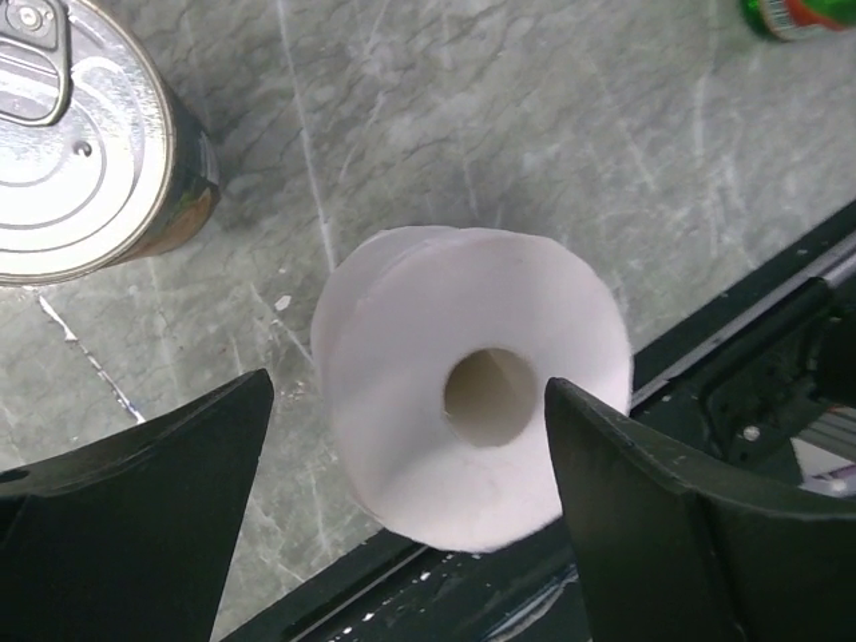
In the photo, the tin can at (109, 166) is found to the left of the gripper.
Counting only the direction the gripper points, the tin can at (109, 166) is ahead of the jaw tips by 3.0 centimeters.
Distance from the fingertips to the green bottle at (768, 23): 28.6 centimeters.
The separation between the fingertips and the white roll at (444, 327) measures 2.7 centimeters.
